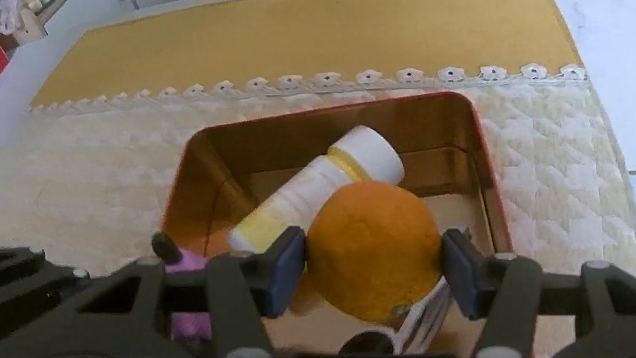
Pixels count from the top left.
Operator: Suppose you stand behind the camera facing the same way. Which shoulder, right or left, is the cream quilted cloth near (x=78, y=186) closer to?
Robot: left
Operator: With view-space z negative in front of the camera, would the white bottle near (x=361, y=156) or the orange near (x=373, y=243) have a z of greater magnitude? Answer the orange near (x=373, y=243) or the white bottle near (x=361, y=156).
Robot: the white bottle
